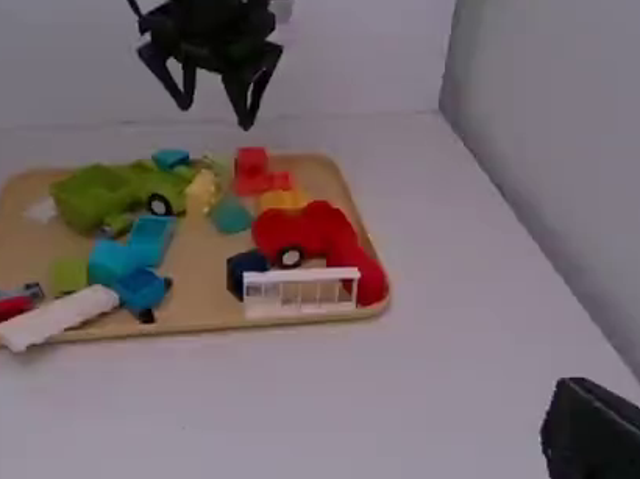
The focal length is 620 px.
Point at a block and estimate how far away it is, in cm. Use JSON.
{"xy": [253, 261], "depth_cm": 53.4}
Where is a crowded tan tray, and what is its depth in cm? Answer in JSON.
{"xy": [17, 250], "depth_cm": 59.4}
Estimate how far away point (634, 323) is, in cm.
50.3
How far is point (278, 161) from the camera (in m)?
0.736
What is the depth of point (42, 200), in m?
0.662
